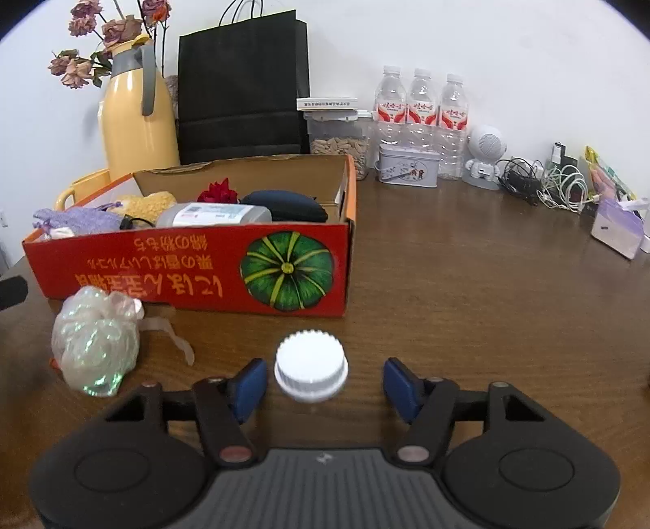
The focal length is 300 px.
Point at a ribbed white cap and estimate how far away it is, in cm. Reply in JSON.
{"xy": [310, 366], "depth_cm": 15.3}
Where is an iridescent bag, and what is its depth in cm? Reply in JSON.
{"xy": [95, 346], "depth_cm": 12.8}
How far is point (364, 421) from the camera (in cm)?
14.4
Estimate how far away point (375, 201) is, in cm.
41.2
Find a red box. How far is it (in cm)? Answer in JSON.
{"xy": [195, 272], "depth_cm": 18.9}
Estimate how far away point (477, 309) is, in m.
0.21
